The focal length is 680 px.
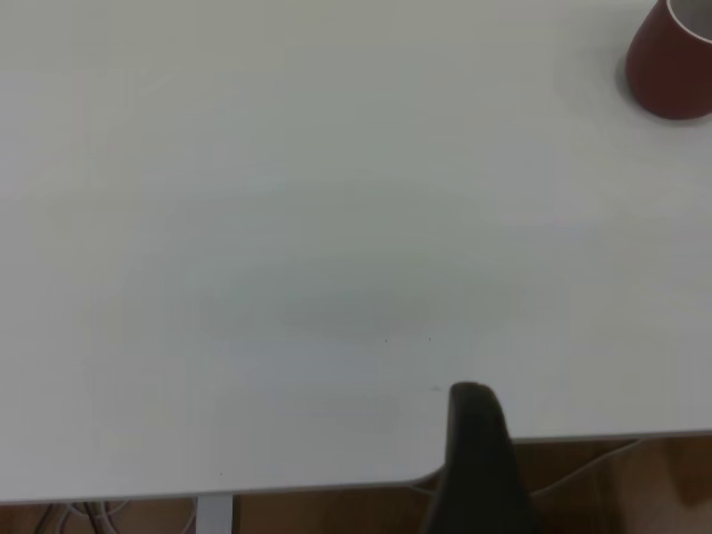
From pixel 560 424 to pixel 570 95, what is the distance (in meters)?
0.280

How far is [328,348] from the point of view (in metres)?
0.480

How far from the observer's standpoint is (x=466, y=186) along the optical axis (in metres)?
0.538

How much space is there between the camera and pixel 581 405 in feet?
1.525

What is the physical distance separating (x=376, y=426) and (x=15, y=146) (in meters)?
0.363

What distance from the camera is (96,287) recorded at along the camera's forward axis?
0.498 metres

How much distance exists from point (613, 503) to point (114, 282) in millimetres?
1069

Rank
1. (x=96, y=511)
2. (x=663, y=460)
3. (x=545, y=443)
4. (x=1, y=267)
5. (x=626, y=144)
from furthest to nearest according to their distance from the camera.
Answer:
(x=663, y=460) > (x=96, y=511) > (x=626, y=144) > (x=1, y=267) > (x=545, y=443)

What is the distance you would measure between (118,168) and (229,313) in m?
0.156

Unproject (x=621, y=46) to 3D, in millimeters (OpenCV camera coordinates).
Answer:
(224, -200, 599)

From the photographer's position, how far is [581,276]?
50.6 cm

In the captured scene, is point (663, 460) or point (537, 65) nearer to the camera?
point (537, 65)

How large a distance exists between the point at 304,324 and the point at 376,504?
0.796 meters

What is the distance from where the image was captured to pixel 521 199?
533 millimetres

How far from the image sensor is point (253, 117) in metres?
0.563

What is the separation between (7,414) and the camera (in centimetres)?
45.9

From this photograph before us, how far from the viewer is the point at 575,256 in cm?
51.2

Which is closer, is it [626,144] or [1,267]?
[1,267]

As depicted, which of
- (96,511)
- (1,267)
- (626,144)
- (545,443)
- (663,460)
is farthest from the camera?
(663,460)

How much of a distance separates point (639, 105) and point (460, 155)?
0.523 feet

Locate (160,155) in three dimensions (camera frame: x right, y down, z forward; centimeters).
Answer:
(-16.2, -9.6, 54.7)

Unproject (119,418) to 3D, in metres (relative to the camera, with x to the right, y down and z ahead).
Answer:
(-0.163, 0.096, 0.458)

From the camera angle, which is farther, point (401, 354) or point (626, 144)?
point (626, 144)
